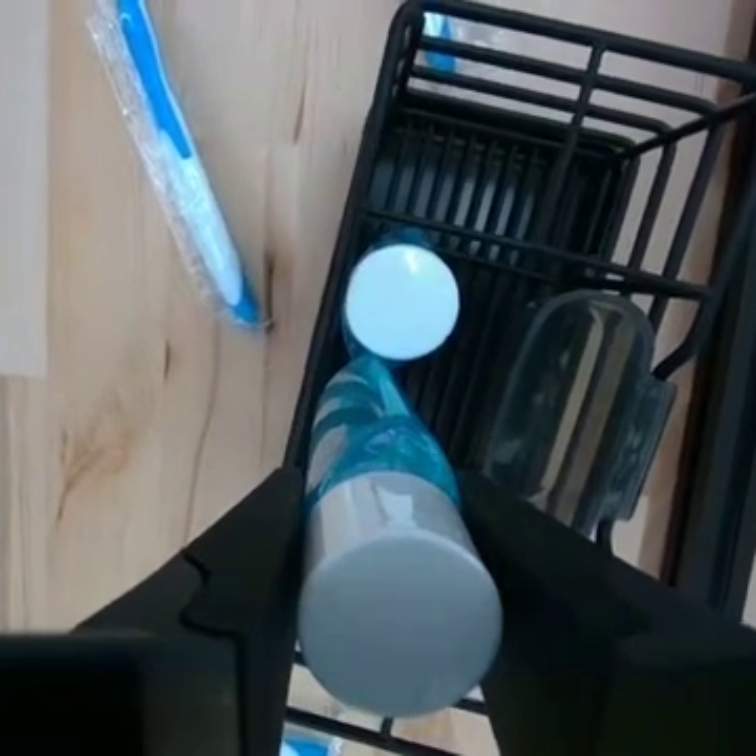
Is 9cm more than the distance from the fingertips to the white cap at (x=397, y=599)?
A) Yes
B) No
A) Yes
